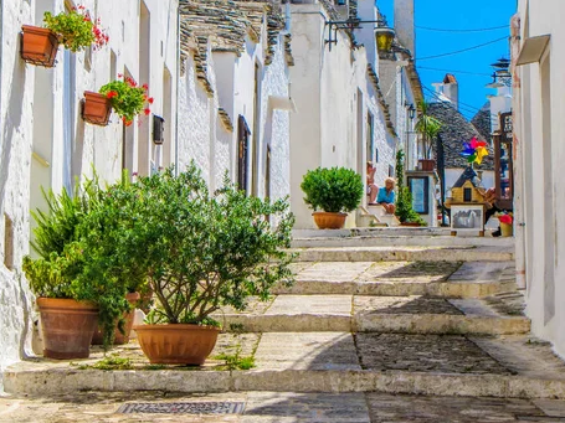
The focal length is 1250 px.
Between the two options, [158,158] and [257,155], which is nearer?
[158,158]

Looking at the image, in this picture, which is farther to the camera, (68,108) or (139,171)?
(139,171)

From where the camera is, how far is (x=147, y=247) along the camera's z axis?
8547 mm

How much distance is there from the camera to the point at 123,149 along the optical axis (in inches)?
573

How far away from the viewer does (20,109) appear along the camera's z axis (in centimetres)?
914

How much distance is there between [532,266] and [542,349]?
7.13 feet

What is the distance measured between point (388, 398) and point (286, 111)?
850 inches

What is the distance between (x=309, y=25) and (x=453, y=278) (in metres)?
17.5

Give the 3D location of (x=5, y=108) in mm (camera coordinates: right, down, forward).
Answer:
(-1917, -713, 8646)

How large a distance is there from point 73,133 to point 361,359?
3.75m

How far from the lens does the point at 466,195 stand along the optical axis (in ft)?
109

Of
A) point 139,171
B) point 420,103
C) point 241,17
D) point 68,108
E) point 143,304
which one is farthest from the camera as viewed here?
point 420,103

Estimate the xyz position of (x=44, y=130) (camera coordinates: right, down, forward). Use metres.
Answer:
(-1.96, -0.66, 10.26)

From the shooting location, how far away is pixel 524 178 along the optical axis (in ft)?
40.9

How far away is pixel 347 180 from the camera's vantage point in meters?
26.0

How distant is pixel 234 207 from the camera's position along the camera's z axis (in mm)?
8796

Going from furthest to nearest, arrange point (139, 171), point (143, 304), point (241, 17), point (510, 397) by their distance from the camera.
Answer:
1. point (241, 17)
2. point (139, 171)
3. point (143, 304)
4. point (510, 397)

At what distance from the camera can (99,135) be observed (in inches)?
496

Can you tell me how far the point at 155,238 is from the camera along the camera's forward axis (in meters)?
8.57

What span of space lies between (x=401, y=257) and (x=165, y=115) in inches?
147

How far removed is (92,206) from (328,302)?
358cm

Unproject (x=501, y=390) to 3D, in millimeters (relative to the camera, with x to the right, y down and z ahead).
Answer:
(1375, 1125, 7898)

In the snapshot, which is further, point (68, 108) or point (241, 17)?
point (241, 17)
